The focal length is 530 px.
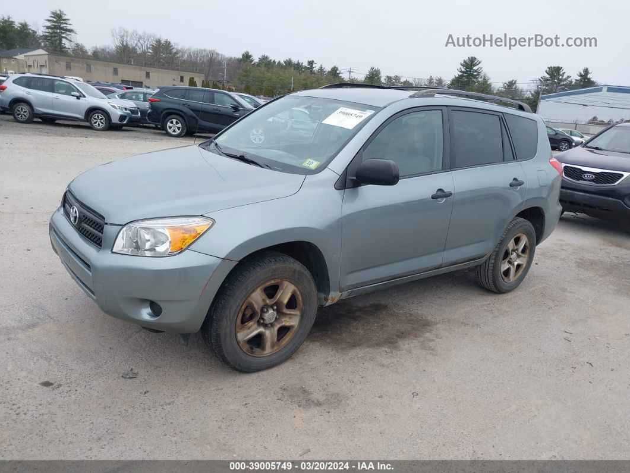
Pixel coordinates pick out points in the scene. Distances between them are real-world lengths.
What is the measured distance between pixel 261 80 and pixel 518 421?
5960cm

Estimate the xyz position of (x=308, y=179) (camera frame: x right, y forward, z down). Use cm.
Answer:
(-4, 348, -37)

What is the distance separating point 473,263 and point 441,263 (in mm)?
531

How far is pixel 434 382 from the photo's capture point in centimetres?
349

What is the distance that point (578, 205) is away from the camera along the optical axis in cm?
810

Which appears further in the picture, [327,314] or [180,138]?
[180,138]

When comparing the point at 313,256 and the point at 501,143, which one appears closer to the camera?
the point at 313,256

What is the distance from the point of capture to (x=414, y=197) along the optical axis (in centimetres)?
395

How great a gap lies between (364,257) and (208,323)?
46.9 inches

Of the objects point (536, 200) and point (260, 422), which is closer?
point (260, 422)

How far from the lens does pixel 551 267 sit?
6.33m

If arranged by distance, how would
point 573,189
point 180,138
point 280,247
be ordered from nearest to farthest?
1. point 280,247
2. point 573,189
3. point 180,138

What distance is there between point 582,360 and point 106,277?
339cm

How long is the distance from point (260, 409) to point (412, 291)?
247cm

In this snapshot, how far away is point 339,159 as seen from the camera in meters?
3.62

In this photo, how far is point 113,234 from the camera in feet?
9.81

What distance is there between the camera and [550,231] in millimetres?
5562

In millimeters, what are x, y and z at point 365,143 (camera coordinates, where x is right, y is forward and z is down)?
(357, 3734, -651)

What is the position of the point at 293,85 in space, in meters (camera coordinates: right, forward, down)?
(-2.29, 57.69, -16.30)

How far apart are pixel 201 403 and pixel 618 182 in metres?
7.04

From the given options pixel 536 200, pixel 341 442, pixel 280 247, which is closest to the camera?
pixel 341 442

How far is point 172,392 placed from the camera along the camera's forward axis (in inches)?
124

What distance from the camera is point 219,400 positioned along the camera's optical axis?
3.11m
